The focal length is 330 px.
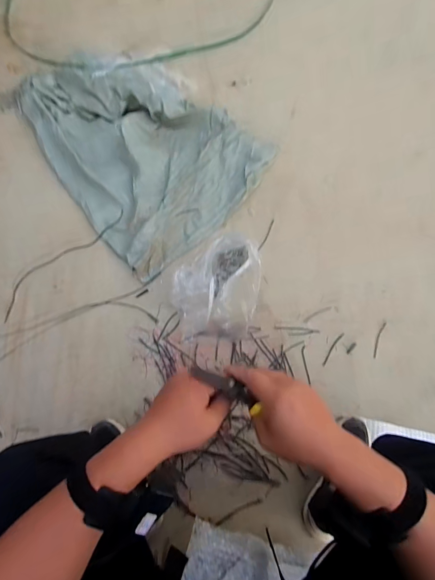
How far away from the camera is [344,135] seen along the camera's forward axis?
115.5 cm

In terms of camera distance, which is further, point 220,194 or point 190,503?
point 220,194

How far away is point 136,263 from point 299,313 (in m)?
0.484

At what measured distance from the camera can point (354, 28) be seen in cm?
132.9

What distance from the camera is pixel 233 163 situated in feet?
3.597

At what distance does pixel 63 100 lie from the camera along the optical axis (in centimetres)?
116.3

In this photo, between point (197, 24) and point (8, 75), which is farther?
point (197, 24)

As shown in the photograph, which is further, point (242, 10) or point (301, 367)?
point (242, 10)

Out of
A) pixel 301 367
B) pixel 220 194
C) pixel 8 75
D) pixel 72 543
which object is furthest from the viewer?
pixel 8 75

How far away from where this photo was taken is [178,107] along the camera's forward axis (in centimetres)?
111.5

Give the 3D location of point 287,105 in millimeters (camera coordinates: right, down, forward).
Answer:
(247, -650, 1178)

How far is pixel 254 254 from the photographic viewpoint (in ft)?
2.665

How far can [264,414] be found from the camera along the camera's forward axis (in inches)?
14.08

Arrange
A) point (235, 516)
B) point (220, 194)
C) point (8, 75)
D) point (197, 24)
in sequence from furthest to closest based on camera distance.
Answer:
point (197, 24) → point (8, 75) → point (220, 194) → point (235, 516)

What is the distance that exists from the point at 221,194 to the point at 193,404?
82.6 centimetres

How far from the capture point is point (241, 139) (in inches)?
43.45

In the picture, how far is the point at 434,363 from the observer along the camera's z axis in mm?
908

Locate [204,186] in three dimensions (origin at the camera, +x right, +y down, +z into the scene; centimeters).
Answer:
(-4.2, -33.2, 107.7)

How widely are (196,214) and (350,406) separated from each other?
0.693m

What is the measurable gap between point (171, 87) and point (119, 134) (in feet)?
1.016

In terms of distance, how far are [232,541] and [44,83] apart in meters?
1.463

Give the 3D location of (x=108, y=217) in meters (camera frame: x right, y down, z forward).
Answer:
(-0.335, -0.223, 1.025)

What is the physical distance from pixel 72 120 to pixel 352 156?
961 millimetres
